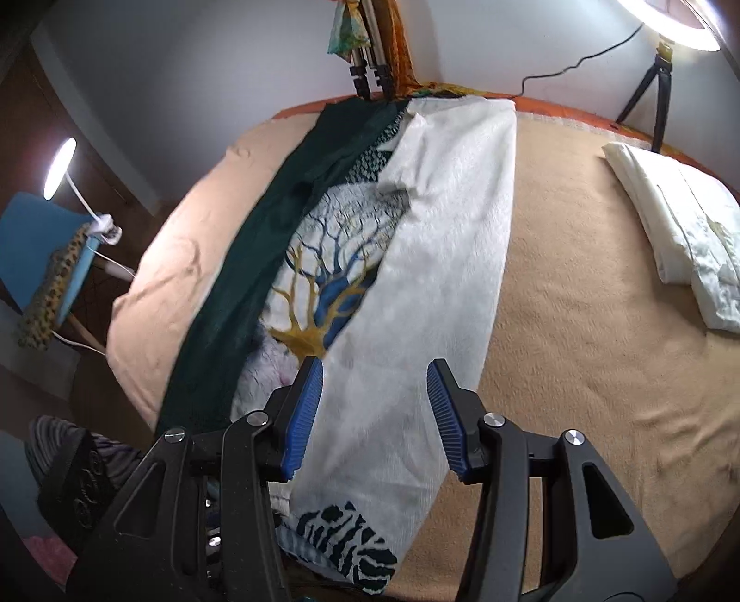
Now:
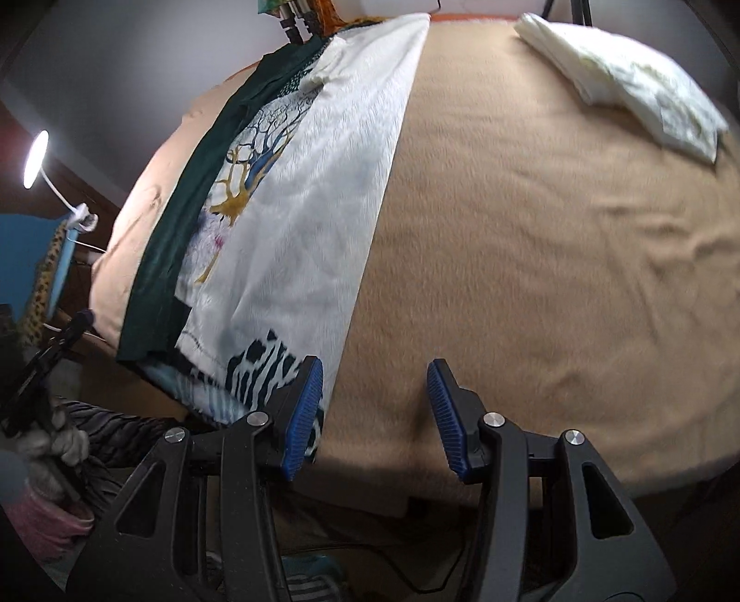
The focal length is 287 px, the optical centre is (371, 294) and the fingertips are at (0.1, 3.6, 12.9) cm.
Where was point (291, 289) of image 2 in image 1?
[373, 473]
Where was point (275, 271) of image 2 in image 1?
[358, 452]
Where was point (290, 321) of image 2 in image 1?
[371, 501]
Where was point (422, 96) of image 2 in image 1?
[518, 253]
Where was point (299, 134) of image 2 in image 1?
[384, 276]
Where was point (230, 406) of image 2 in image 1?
[301, 544]
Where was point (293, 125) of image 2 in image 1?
[371, 246]
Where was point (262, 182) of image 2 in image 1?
[342, 334]
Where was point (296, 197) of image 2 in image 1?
[382, 373]
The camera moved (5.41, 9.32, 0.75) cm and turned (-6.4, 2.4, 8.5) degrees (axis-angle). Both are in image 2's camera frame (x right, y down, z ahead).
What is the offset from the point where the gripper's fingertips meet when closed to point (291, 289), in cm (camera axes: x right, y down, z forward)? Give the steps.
In image 1: (373, 473)
Lens distortion: too large to triangulate
Depth by eye ≈ 15.3 cm
Right of the camera = (x − centre x) × depth ÷ focal length = (291 − 371) × 15.3 ÷ 287 = -4.3 cm
Down from the camera = (y − centre y) × depth ÷ focal length = (289 − 294) × 15.3 ÷ 287 = -0.3 cm
Offset = (right, down, depth) − fingertips = (-4.3, -0.3, 15.3) − (0.1, 3.6, 12.9) = (-4.4, -3.9, 2.4) cm
Between the fingers? no
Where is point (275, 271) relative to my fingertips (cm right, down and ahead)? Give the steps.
In image 1: (358, 452)
Lens distortion: too large to triangulate
Depth by eye ≈ 16.2 cm
Right of the camera ≈ -5.6 cm
Down from the camera ≈ -1.4 cm
Offset = (right, down, depth) − fingertips = (-5.6, -1.4, 16.2) − (0.1, 3.6, 12.9) = (-5.7, -5.0, 3.3) cm
Between the fingers? no
